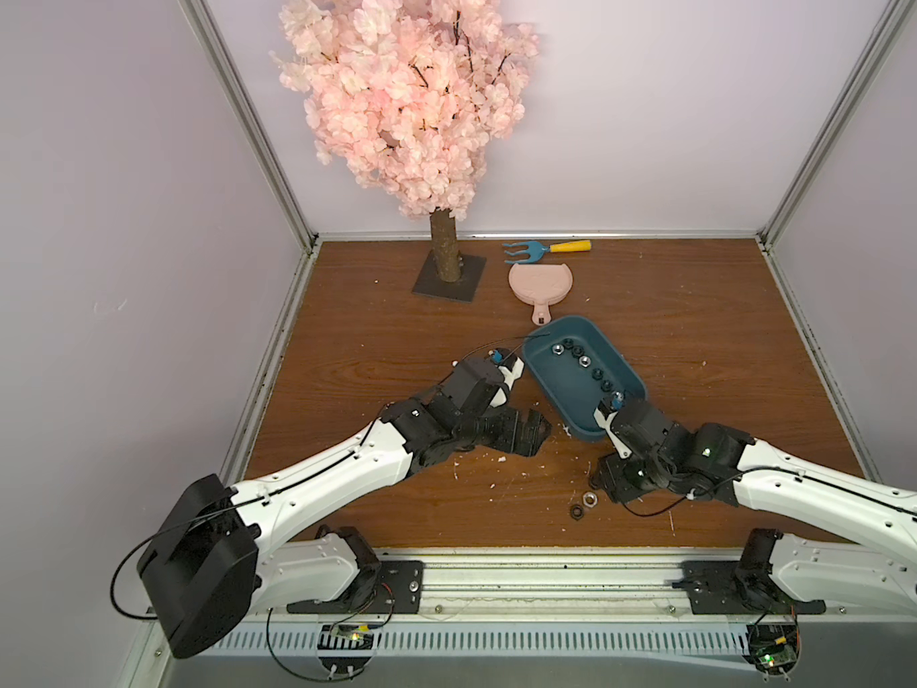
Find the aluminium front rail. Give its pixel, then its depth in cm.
(456, 586), 76.5 cm
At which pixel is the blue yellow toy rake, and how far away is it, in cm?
(532, 252), 119.2 cm
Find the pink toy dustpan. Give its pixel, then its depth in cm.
(540, 286), 113.3 cm
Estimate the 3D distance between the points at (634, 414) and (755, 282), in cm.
69.5
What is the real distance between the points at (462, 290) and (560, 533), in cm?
54.8
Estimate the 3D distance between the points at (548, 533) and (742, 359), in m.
0.529
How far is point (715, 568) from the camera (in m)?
0.760
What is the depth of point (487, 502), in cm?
83.4
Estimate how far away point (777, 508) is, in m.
0.523
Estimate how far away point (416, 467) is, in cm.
58.0
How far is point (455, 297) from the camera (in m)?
1.124
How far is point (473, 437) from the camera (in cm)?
67.0
